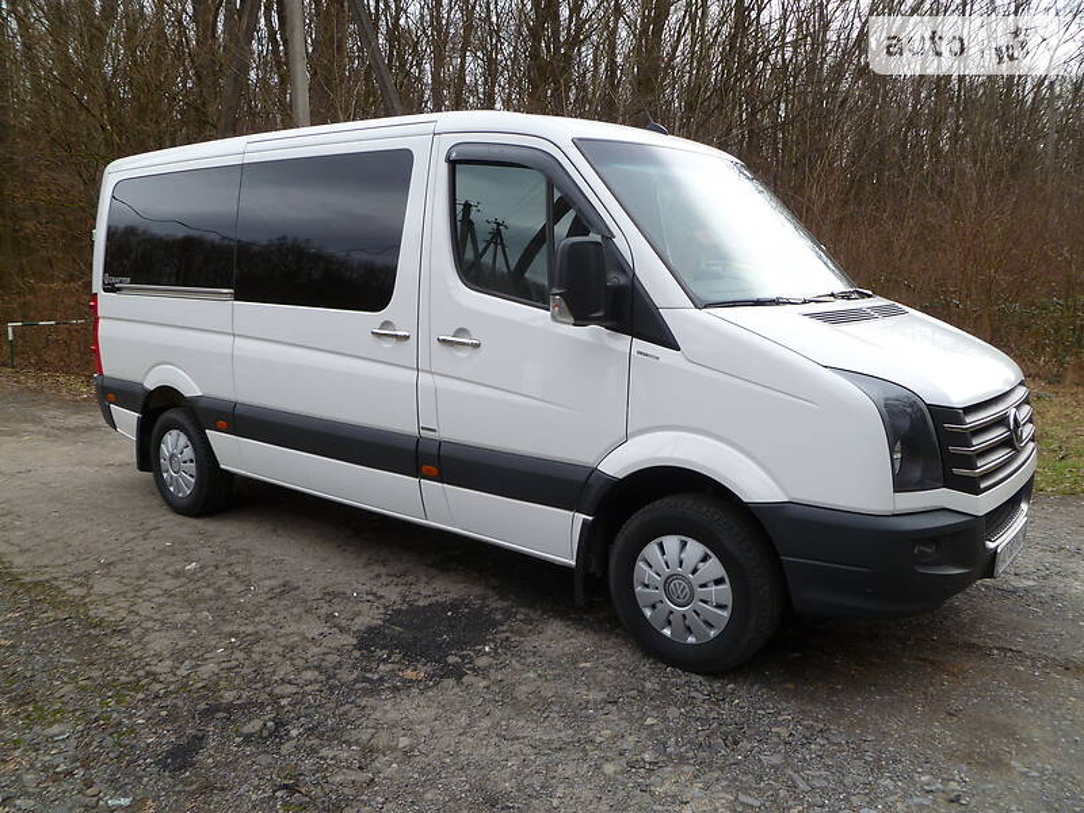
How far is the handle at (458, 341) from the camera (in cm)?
396.6
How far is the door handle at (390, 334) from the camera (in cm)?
423.1
